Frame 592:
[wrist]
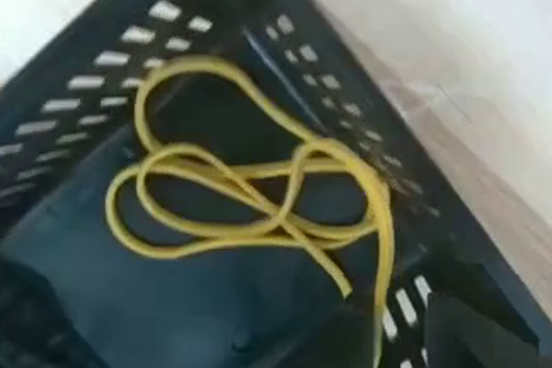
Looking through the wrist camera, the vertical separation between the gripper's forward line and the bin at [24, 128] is three centimetres up.
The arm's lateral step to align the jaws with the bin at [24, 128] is seven centimetres to the left.
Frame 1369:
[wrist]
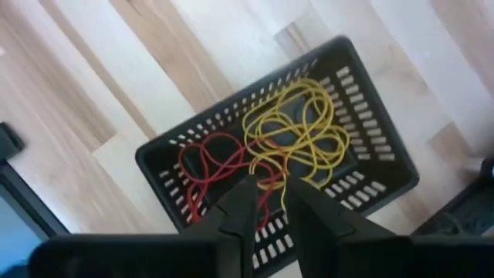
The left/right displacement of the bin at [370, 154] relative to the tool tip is eight centimetres to the right.
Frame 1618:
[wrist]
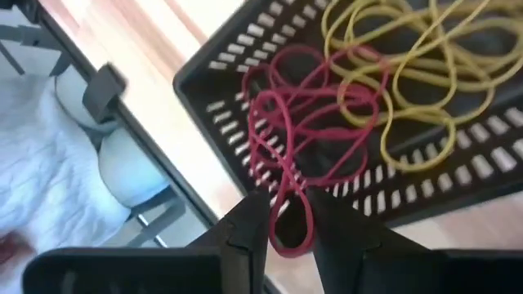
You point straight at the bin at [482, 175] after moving seven centimetres to the right and one centimetre up.
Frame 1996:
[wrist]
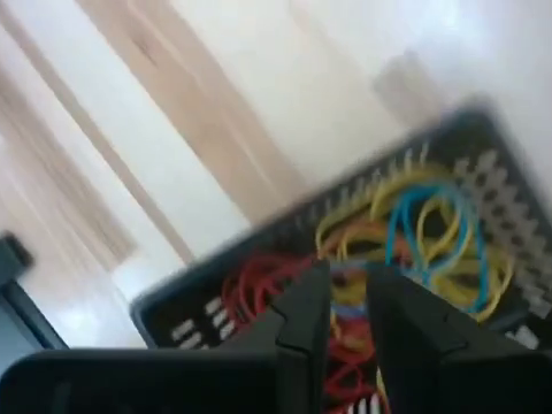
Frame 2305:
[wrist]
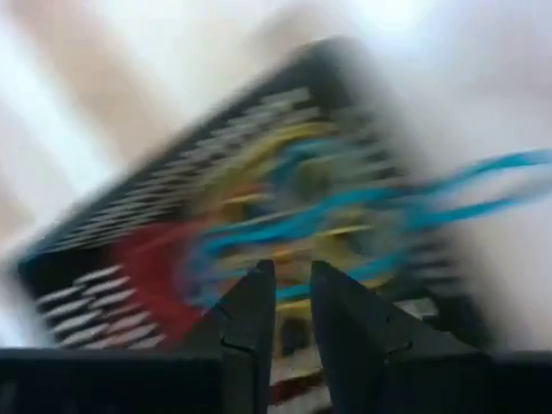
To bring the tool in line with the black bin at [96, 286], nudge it left.
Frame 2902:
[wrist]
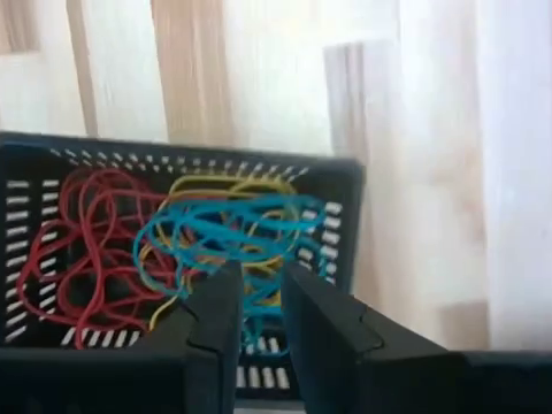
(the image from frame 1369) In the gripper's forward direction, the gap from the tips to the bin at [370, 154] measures eight centimetres.
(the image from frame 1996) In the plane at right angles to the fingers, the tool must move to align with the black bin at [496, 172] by five centimetres to the right and two centimetres up.
